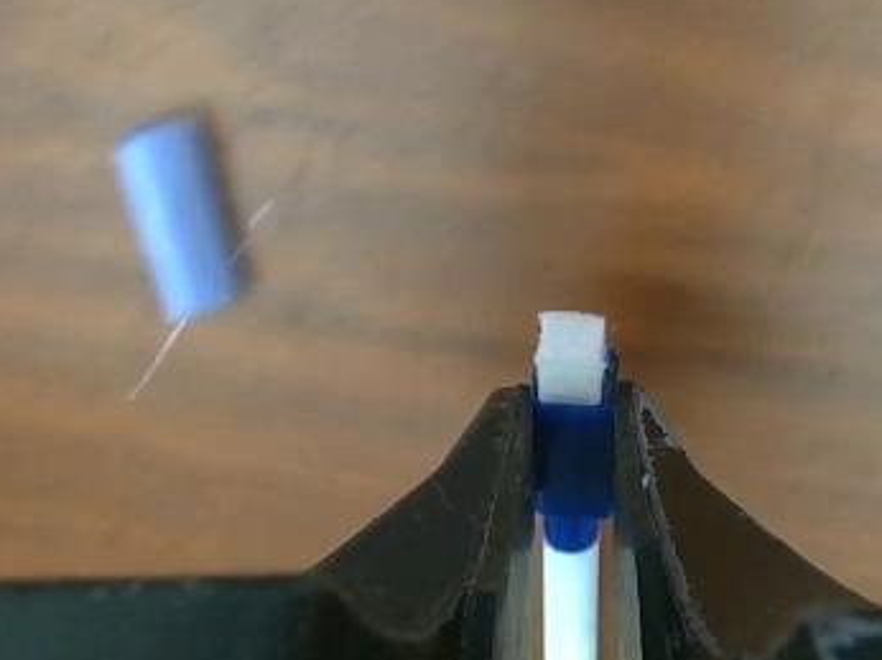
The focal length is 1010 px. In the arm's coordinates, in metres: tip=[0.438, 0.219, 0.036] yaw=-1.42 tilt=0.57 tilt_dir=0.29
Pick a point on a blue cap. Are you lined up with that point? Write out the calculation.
Blue cap: pixel (174, 194)
Spot straight below the gripper: (574, 406)
Error right in the picture ≈ -0.065 m
Error up in the picture ≈ 0.028 m
Picture right, in the arm's axes = (cos(yaw), sin(yaw)) = (cos(-1.42), sin(-1.42)) = (0.150, -0.989)
Picture up, in the arm's axes = (-sin(yaw), cos(yaw)) = (0.989, 0.150)
Move = error right * picture right + error up * picture up = -0.065 * (0.150, -0.989) + 0.028 * (0.989, 0.150) = (0.018, 0.068) m
Goal = tip + move = (0.438, 0.219) + (0.018, 0.068) = (0.456, 0.287) m
Length of the move = sqrt(0.018^2 + 0.068^2) = 0.070 m
Lined up (within 0.02 m)? 0.070 >= 0.02, so no
